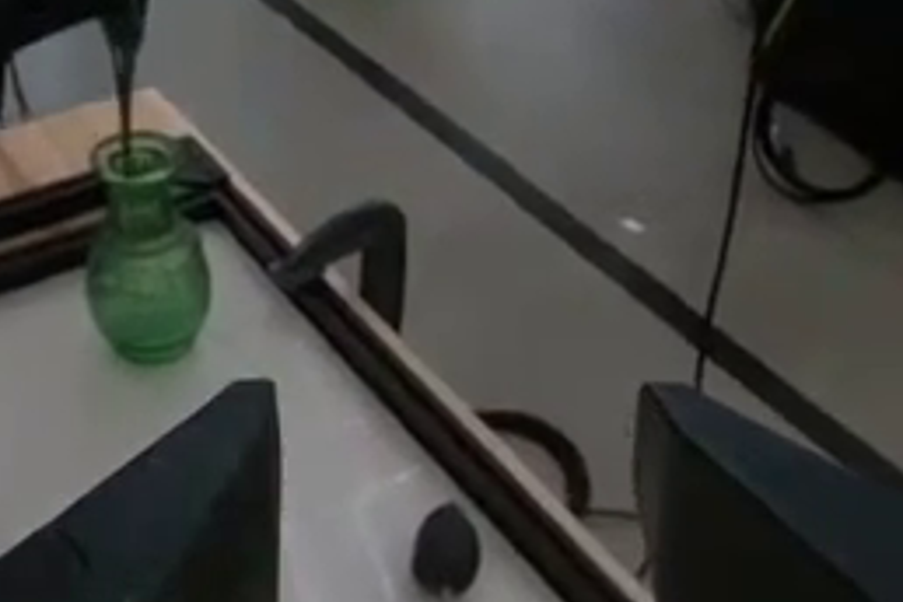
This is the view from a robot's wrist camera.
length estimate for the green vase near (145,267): 0.14 m
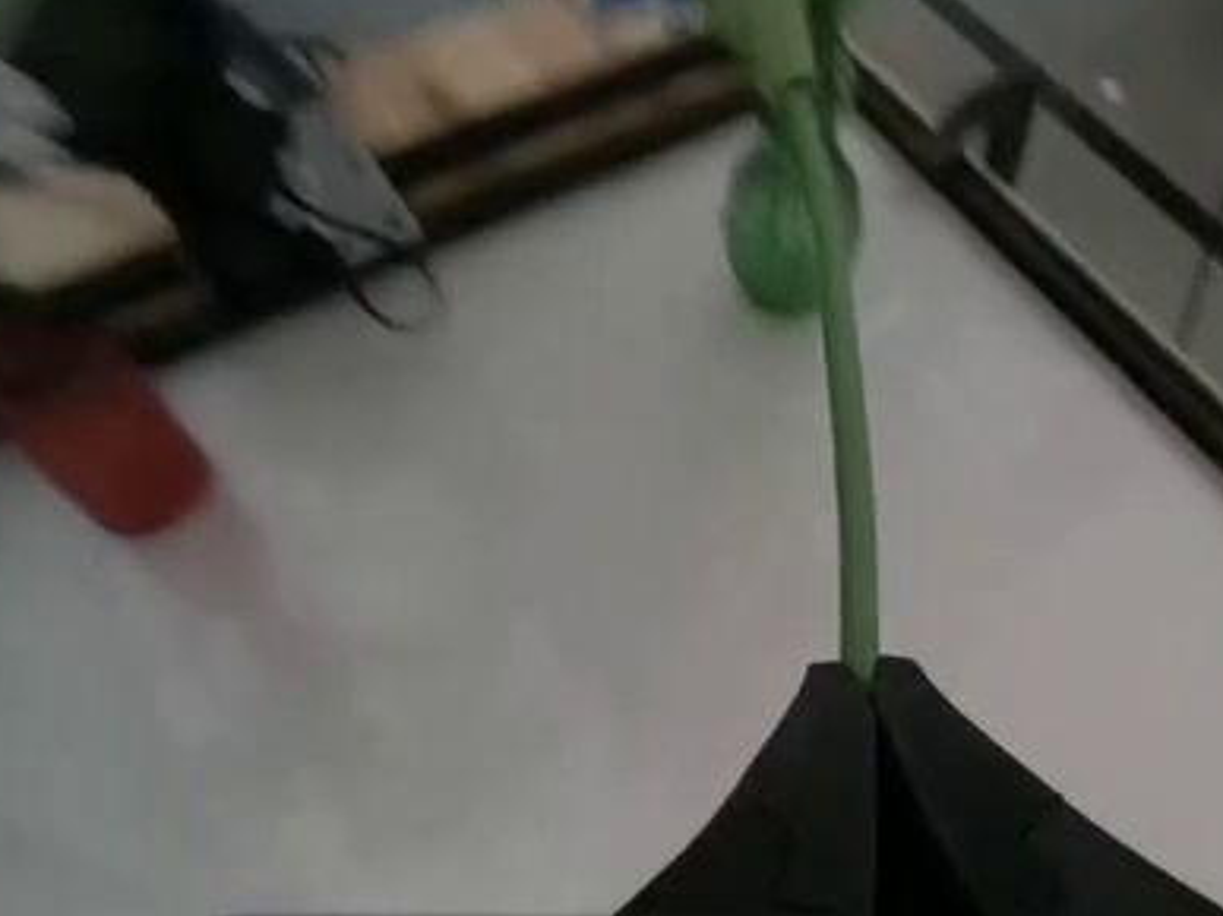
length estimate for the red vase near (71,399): 0.11 m
